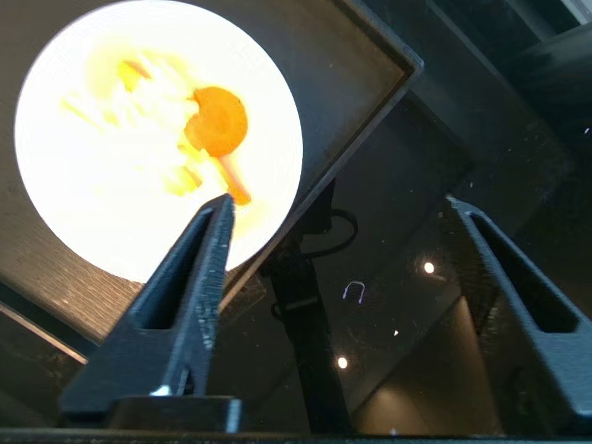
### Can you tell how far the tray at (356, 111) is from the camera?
It's roughly 217 millimetres from the lens.

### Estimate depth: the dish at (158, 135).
Estimated at 192 millimetres.

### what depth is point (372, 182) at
Its depth is about 228 millimetres.

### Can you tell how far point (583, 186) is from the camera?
Maybe 236 millimetres.

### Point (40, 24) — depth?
200 millimetres, roughly.

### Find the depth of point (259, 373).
Its depth is about 239 millimetres.

